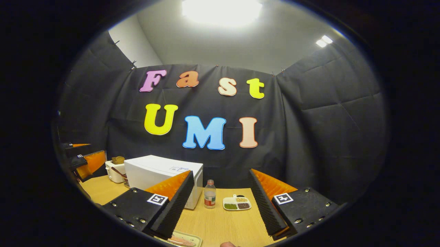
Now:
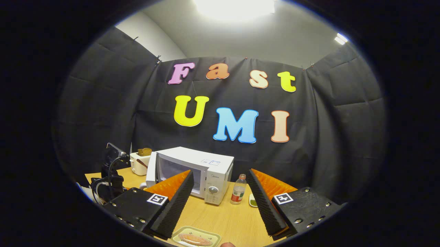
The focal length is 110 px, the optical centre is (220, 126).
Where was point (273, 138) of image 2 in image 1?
[241, 144]
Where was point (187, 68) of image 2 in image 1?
[158, 76]
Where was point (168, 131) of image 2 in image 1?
[140, 139]
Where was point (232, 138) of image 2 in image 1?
[201, 146]
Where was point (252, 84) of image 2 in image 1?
[220, 92]
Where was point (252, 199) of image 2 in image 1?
[227, 202]
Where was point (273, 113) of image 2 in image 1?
[240, 120]
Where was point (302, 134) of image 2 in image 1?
[271, 139]
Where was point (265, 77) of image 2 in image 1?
[234, 85]
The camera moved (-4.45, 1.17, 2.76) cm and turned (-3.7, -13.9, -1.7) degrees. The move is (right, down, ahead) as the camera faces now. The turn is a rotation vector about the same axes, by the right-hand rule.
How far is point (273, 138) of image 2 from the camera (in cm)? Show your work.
Same point in image 1: (241, 144)
Lens distortion: too large to triangulate
Depth by eye ≈ 85.5 cm
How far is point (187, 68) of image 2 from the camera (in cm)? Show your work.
Same point in image 1: (158, 76)
Lens distortion: too large to triangulate
Depth by eye ≈ 103.2 cm
